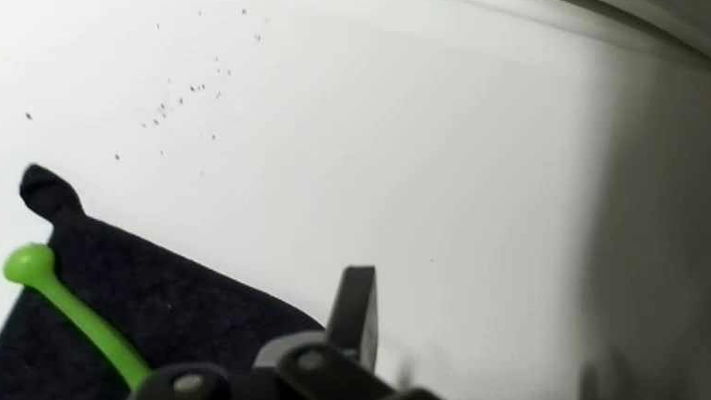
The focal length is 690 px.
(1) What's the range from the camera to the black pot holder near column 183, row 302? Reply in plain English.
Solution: The black pot holder near column 183, row 302 appears at a camera distance of 0.334 m.
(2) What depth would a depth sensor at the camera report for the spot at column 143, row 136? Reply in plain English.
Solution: The spot at column 143, row 136 lies at roughly 0.319 m from the camera.
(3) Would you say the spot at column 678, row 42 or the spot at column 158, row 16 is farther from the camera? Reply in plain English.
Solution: Comparing the spot at column 678, row 42 with the spot at column 158, row 16, the object at greater depth is the spot at column 678, row 42.
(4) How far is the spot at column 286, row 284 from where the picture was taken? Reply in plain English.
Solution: In camera coordinates, the spot at column 286, row 284 has a depth of 0.348 m.
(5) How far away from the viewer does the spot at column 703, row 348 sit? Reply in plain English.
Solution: The spot at column 703, row 348 is at a depth of 0.403 m.
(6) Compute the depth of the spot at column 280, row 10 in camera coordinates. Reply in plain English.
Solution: The spot at column 280, row 10 sits 0.321 m from the camera.
